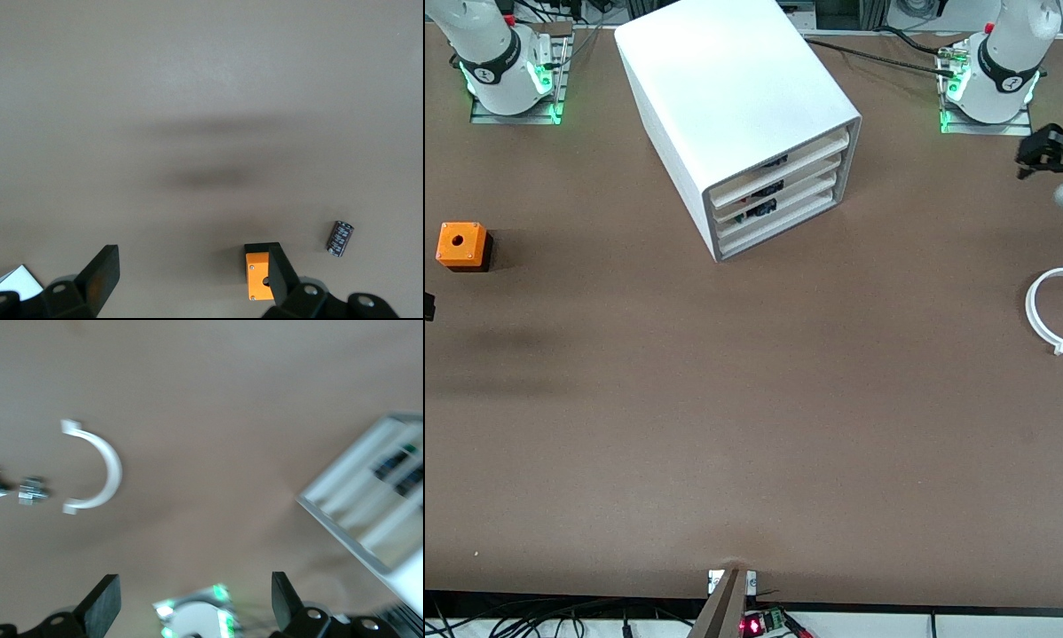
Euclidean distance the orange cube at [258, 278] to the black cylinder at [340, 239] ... 17 cm
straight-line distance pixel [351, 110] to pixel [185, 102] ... 29 cm
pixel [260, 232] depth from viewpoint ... 50 cm
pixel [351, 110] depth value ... 44 cm
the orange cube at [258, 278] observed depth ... 46 cm
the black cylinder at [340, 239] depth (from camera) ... 48 cm
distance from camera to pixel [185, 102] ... 44 cm
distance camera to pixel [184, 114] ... 45 cm
